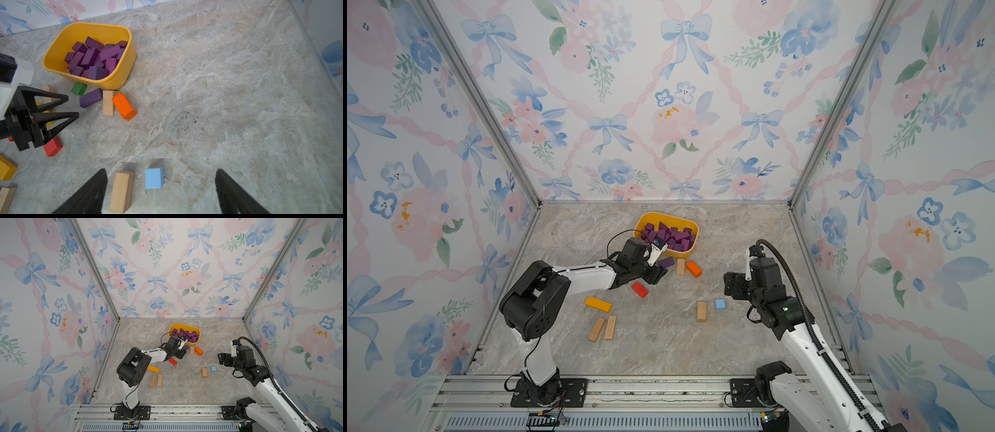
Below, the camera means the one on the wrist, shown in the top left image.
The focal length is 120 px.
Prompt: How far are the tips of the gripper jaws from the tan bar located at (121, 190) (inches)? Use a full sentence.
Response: Distance from the claw tips to the tan bar located at (121, 190) is estimated at 7.9in.

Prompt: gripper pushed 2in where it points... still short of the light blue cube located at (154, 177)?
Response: yes

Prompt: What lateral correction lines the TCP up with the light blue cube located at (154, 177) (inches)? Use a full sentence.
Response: Compared with the fingertips, the light blue cube located at (154, 177) sits off to the side by 0.8in left.

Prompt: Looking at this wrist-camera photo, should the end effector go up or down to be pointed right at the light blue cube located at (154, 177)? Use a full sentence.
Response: To be aimed dead at the light blue cube located at (154, 177), I should move in my camera view down.

